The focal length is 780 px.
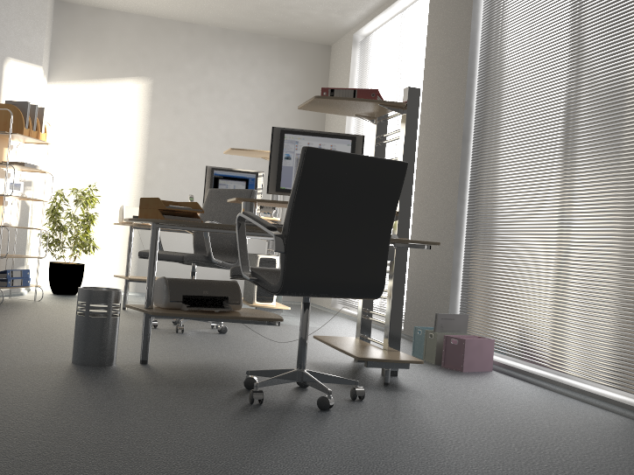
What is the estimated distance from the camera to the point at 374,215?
323cm

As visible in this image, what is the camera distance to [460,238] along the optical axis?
214 inches

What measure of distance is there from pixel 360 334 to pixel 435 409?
1.30m

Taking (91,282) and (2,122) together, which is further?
(91,282)

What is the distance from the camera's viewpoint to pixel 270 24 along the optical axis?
830 centimetres

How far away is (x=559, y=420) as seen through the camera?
3309 mm

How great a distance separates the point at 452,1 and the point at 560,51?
5.14ft

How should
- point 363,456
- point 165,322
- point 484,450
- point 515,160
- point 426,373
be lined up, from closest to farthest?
point 363,456, point 484,450, point 426,373, point 515,160, point 165,322

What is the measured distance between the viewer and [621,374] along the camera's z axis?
12.2 feet

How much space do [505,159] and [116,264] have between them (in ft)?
15.7

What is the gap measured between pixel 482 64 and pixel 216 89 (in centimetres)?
393

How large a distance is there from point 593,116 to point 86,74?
575 cm

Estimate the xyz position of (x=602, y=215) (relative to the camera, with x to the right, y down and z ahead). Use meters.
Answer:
(1.47, -0.11, 3.94)

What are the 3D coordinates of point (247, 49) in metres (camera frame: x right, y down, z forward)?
(-0.77, -2.09, 8.65)

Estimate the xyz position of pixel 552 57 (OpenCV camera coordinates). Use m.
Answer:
(1.39, -1.06, 4.53)

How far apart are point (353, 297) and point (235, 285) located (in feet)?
3.61

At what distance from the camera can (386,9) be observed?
7.21 m

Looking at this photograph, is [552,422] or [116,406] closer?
[116,406]

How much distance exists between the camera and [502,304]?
4.84m

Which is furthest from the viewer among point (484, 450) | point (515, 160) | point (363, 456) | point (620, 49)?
point (515, 160)

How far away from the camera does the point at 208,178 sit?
6.96 m

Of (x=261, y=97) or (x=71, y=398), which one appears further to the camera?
(x=261, y=97)

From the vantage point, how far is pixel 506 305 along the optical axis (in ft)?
15.7
